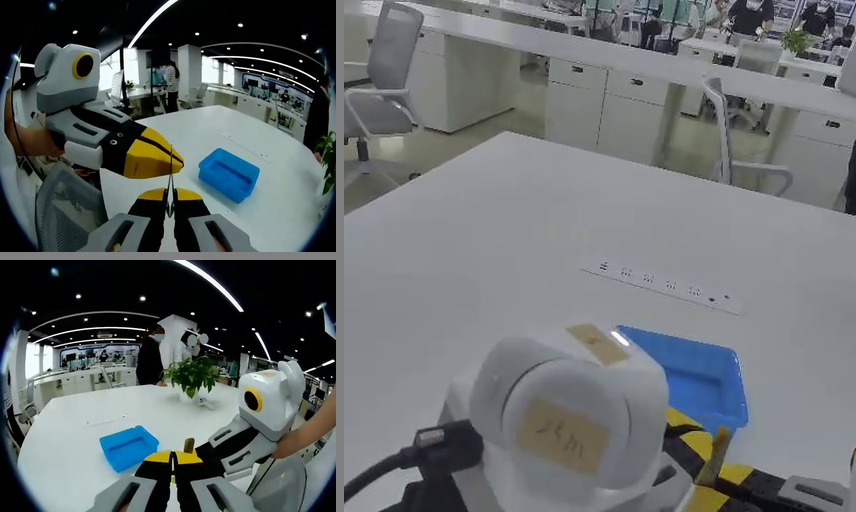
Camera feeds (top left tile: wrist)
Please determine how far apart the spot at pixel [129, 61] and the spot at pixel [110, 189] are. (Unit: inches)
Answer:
Around 170.1 in
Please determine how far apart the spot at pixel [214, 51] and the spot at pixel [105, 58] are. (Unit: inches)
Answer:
Around 197.1 in
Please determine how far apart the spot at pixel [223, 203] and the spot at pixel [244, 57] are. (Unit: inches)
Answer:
Around 210.9 in
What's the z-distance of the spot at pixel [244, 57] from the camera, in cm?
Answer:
Around 300.7 cm
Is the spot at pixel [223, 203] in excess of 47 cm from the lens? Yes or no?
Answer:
No
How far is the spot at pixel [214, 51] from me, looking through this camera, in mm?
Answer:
Around 3601 mm
